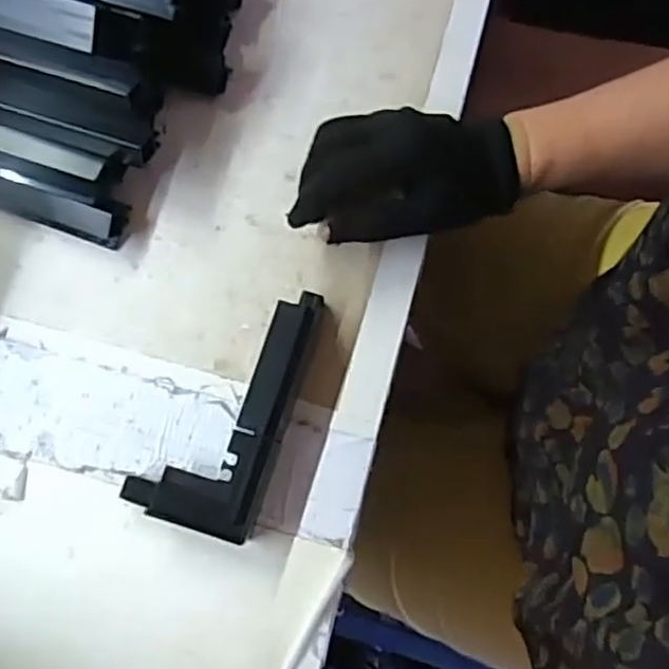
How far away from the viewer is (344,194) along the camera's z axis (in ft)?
1.411

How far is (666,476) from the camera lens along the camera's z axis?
0.268 m

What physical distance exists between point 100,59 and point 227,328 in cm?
17.6

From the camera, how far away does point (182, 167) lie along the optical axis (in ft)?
1.552

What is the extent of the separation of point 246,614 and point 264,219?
242mm

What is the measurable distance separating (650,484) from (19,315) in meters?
0.383

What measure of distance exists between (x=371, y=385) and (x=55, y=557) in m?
0.213

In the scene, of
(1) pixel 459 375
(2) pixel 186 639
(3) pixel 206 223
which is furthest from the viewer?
(1) pixel 459 375

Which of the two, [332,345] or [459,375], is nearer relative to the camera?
[332,345]

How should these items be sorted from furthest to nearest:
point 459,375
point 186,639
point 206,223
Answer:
point 459,375, point 206,223, point 186,639

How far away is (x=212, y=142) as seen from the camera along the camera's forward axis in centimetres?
47.8

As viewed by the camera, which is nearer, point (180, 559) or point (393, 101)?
point (180, 559)

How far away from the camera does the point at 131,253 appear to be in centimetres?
46.7

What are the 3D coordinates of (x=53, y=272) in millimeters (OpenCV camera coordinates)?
(-182, -41, 468)

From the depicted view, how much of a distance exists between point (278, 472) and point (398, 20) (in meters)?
0.324

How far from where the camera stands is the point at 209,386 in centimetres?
45.0

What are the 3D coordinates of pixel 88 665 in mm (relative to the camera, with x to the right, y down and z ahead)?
(-139, 187, 419)

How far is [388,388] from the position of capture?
17.33 inches

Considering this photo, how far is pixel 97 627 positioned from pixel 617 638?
297mm

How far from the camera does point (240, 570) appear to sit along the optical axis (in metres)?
0.428

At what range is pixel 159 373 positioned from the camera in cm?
45.3

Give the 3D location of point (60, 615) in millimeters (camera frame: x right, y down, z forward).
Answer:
(-158, 162, 426)

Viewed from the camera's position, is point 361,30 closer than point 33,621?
No
